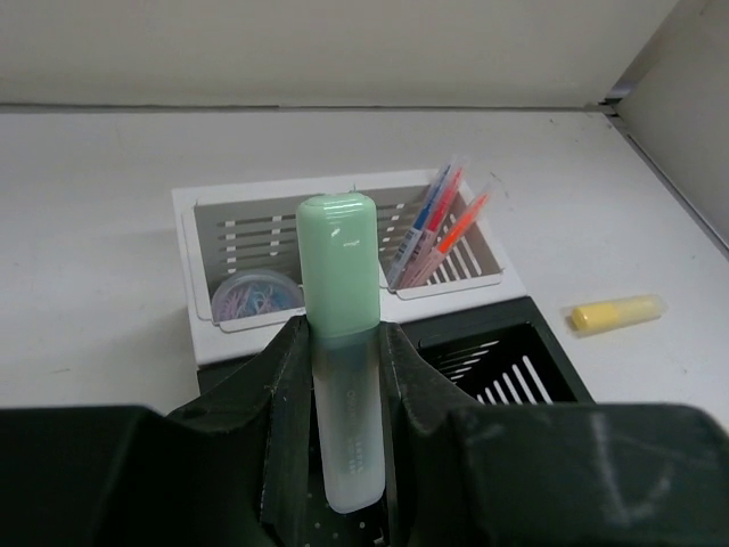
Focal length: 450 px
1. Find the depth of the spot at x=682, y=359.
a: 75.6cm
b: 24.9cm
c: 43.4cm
c
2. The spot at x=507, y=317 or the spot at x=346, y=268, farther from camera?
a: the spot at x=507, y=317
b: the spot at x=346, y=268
a
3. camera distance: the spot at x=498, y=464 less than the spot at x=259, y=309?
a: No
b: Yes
b
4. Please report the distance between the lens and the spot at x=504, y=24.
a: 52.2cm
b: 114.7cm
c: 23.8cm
a
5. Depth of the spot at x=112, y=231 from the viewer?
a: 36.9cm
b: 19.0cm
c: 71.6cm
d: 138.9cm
a
